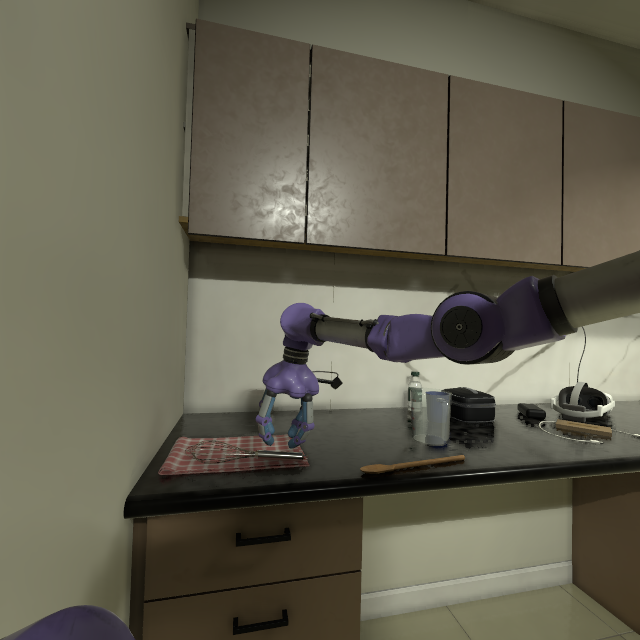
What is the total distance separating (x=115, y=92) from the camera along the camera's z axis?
0.514 m

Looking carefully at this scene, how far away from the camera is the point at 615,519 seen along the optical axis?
1434mm

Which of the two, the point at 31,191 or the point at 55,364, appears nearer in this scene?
the point at 31,191

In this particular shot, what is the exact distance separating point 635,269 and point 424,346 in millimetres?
252

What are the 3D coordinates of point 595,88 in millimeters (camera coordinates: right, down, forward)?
(1408, -1183, 1716)

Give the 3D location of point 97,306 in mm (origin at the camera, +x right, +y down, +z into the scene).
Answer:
(-315, -19, 475)

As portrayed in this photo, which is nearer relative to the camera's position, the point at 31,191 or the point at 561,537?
the point at 31,191

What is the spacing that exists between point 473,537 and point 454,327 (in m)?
1.510

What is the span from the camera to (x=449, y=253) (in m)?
1.206

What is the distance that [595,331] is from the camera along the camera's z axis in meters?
1.675

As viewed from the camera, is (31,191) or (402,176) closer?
(31,191)

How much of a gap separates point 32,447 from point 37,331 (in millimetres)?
116

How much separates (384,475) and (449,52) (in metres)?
1.800

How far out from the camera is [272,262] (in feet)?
4.322

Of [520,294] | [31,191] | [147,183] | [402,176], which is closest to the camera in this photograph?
[31,191]

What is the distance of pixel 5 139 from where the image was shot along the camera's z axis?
0.932 feet

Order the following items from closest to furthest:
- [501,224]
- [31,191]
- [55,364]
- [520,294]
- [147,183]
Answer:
[31,191], [55,364], [520,294], [147,183], [501,224]

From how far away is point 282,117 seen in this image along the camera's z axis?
1.078 m

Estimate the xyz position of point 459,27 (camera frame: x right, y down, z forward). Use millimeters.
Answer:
(640, -1341, 1540)

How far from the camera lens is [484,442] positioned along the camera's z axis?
1001 mm

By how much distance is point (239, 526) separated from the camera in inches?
27.31

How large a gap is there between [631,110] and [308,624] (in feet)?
8.654

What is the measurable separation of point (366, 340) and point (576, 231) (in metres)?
1.254
